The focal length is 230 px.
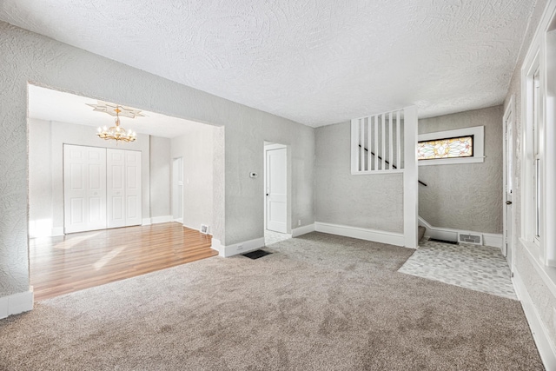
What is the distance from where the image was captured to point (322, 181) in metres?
5.76

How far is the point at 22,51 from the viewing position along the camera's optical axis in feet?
7.01

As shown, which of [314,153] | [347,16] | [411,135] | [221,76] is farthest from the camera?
[314,153]

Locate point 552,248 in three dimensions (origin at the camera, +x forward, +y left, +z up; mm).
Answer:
(1536, -1810, -417)

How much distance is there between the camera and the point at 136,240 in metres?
4.94

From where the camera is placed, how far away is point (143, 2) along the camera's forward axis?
71.1 inches

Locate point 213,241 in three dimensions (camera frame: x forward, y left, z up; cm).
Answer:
(421, 117, -102)

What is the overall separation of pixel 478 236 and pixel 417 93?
301cm

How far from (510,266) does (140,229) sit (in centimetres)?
736

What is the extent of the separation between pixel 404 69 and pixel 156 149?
265 inches

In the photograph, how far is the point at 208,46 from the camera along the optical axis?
2381mm

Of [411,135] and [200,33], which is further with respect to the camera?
[411,135]

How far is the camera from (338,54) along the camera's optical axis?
2510 mm

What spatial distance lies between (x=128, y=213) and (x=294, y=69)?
6.15 meters

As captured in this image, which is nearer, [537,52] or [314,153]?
[537,52]

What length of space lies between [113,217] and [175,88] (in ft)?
15.9

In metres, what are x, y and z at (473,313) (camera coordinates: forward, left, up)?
(2.13, -1.78, -1.17)

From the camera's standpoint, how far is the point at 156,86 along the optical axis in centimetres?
300

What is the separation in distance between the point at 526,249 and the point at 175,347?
10.1 feet

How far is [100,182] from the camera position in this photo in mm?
6078

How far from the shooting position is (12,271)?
2.12 metres

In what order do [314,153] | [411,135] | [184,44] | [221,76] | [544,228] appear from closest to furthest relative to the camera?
[544,228]
[184,44]
[221,76]
[411,135]
[314,153]
